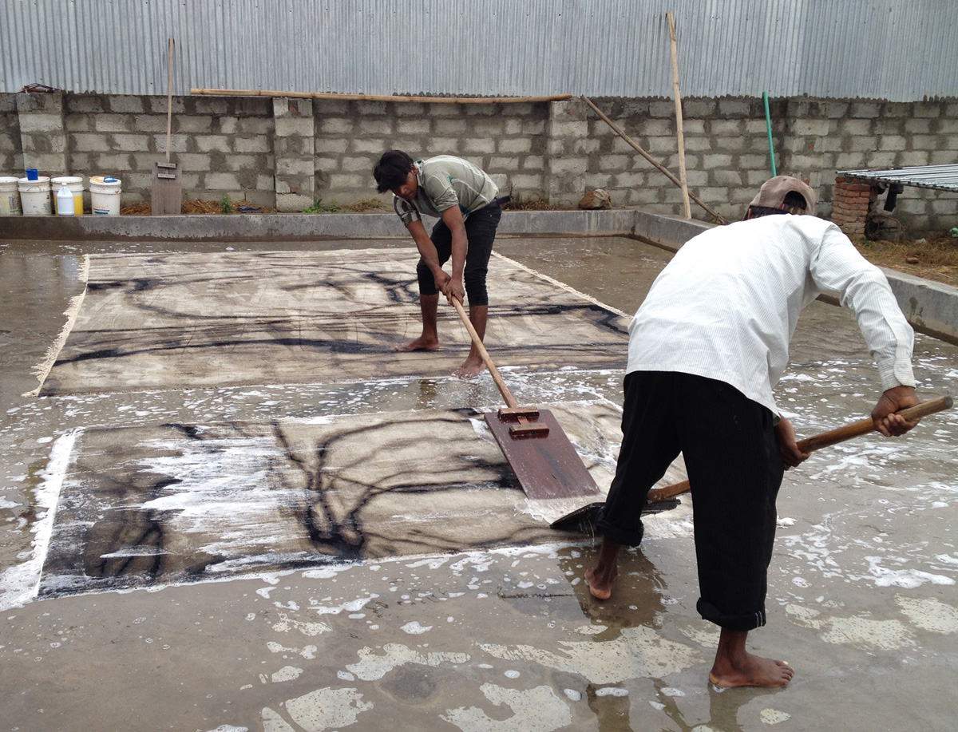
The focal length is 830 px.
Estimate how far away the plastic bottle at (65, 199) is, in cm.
883.6
